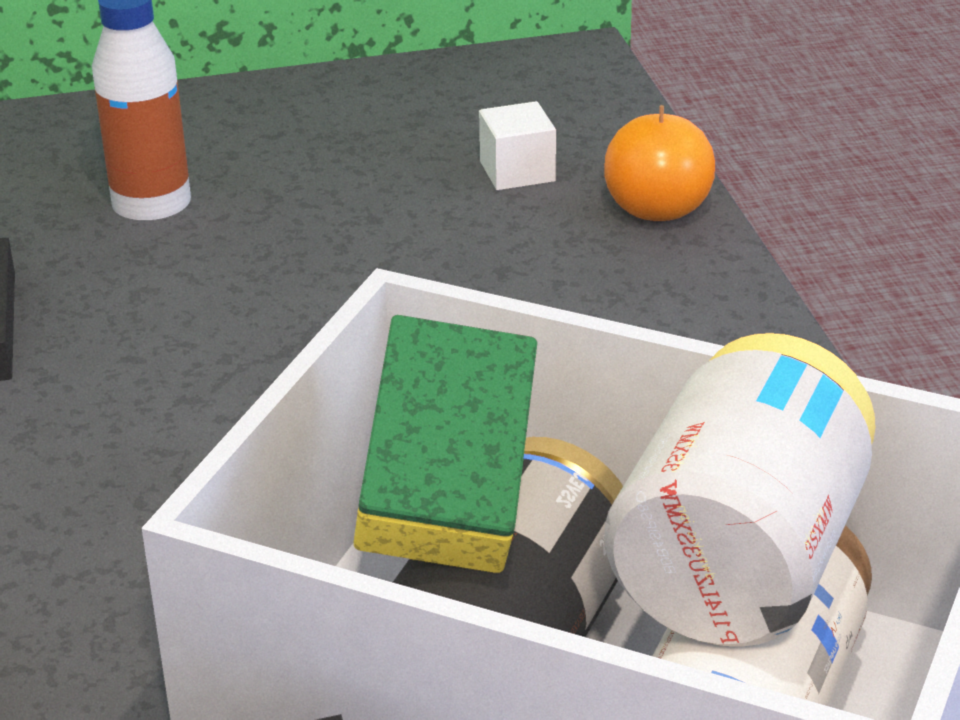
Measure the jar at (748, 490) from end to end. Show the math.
True size ≈ 12.8 cm
Edge pixels: (668, 627), (829, 352)
Apparent size = √((829 − 668)² + (627 − 352)²) = 319 px
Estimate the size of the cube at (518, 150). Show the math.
True size ≈ 5.0 cm
Edge pixels: (512, 105), (523, 186)
Apparent size = √((523 − 512)² + (186 − 105)²) = 82 px
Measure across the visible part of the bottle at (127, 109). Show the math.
True size ≈ 4.6 cm
Edge pixels: (98, 113), (179, 103)
Apparent size = √((179 − 98)² + (113 − 103)²) = 82 px
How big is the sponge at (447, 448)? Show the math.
True size ≈ 9.8 cm
Edge pixels: (429, 561), (468, 326)
Apparent size = √((468 − 429)² + (561 − 326)²) = 238 px
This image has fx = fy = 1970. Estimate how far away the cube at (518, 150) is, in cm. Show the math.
Distance from the camera = focal length × true size / apparent size = 1970 × 5.0 / 82 = 120.1 cm
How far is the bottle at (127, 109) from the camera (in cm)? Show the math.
Distance from the camera = focal length × true size / apparent size = 1970 × 4.6 / 82 = 110.5 cm
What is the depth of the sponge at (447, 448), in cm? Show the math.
Distance from the camera = focal length × true size / apparent size = 1970 × 9.8 / 238 = 81.1 cm
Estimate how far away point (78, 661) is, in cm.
86.0
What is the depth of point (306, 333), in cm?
106.8
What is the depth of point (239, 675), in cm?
76.9
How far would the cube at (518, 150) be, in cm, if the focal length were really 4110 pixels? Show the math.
Distance from the camera = focal length × true size / apparent size = 4110 × 5.0 / 82 = 250.6 cm
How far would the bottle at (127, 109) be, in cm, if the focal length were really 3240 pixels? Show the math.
Distance from the camera = focal length × true size / apparent size = 3240 × 4.6 / 82 = 181.8 cm
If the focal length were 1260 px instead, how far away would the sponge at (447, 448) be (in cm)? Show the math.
Distance from the camera = focal length × true size / apparent size = 1260 × 9.8 / 238 = 51.9 cm
